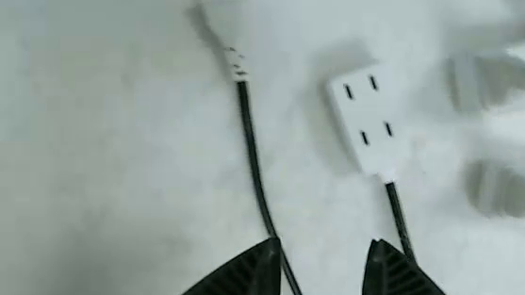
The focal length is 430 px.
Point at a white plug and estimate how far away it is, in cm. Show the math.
Pixel: (500, 79)
Edge pixels: (514, 45), (522, 109)
Apparent size = √((522 - 514)² + (109 - 45)²) = 64 px
Actual size ≈ 3.2 cm
Depth = focal length × actual size / apparent size = 430 × 3.2 / 64 = 21.5 cm
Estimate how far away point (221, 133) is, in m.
0.22
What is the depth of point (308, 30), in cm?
21.4
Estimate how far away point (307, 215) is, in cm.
23.0
